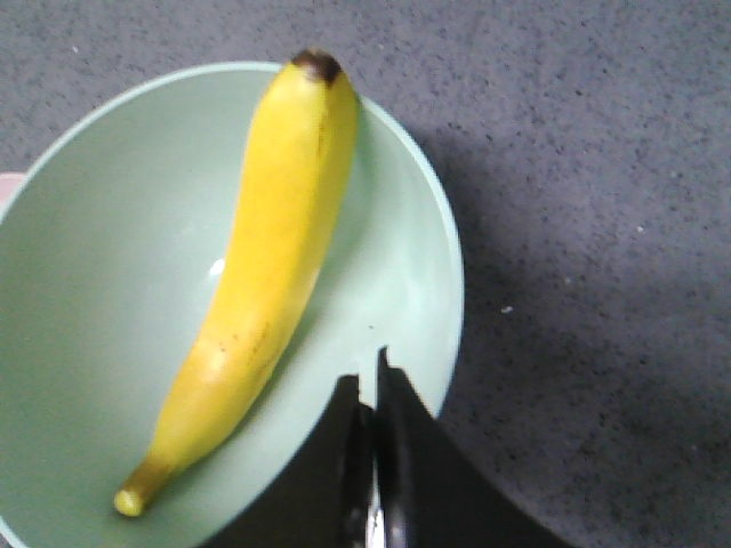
Operator: Work out how far point (267,209) is from the camera's viewpoint.
A) 95.1cm B) 45.4cm C) 21.7cm D) 199.1cm
Robot: C) 21.7cm
Operator: Say the depth of point (383,106).
A) 32.0cm B) 51.7cm C) 19.8cm D) 83.5cm
Robot: A) 32.0cm
Operator: What's the depth to point (26,254)?
A) 13.2cm B) 24.2cm
Robot: B) 24.2cm
Operator: Depth of point (114,138) from the viewer?
A) 13.7cm B) 24.7cm
Robot: B) 24.7cm
Operator: does point (342,512) exceed 20cm in distance from the camera
A) Yes B) No
Robot: B) No
Operator: How far is point (109,279) from me, looking through this camera?
A) 27.4cm B) 54.9cm
Robot: A) 27.4cm
Operator: Report the point-to-point distance between point (26,254) and point (109,279).
A) 14.5cm B) 7.6cm C) 4.0cm D) 27.7cm
Robot: C) 4.0cm
